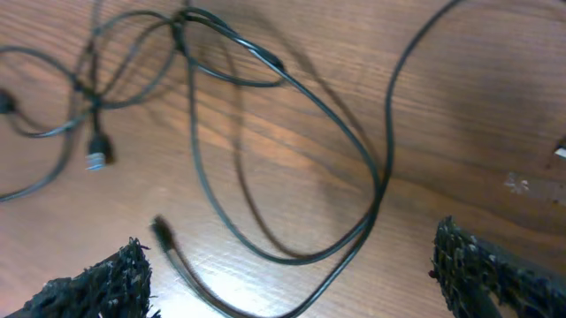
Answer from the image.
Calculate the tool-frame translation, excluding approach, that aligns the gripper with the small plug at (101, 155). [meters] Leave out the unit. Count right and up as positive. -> -0.166, -0.036
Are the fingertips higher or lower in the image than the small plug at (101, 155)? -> lower
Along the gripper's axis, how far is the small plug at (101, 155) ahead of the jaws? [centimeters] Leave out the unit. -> 16.5
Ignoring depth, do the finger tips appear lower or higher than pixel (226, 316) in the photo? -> higher
